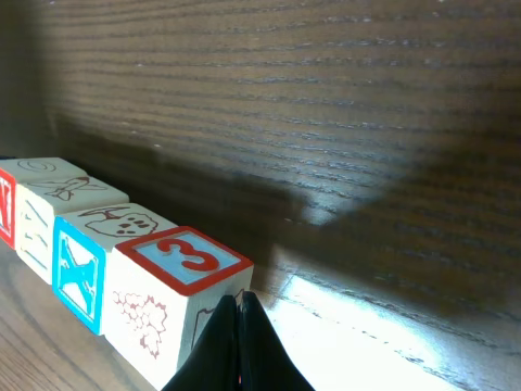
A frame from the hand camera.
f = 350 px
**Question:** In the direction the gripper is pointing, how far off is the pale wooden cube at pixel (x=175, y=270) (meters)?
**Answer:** 0.006 m

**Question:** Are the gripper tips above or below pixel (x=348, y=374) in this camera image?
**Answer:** Above

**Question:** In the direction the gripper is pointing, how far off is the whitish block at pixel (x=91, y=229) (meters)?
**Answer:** 0.025 m

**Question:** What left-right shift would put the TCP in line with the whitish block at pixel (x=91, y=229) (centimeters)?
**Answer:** 4.4 cm left

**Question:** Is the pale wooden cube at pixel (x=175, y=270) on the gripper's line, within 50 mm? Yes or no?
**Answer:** Yes

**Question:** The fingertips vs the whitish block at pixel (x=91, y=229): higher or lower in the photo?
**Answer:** Lower

